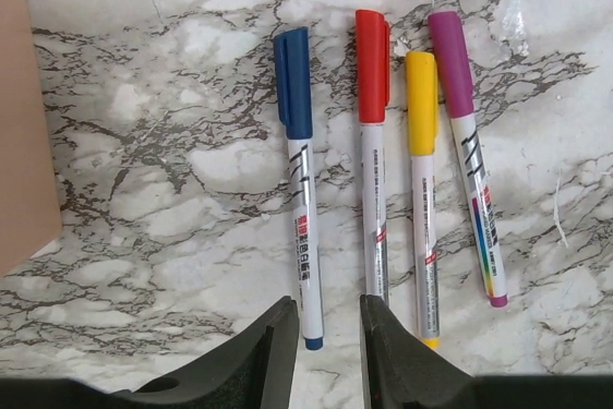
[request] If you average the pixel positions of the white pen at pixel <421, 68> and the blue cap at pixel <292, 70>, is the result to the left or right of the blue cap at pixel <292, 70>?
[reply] right
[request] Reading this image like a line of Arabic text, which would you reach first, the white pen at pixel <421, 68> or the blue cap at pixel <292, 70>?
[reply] the white pen
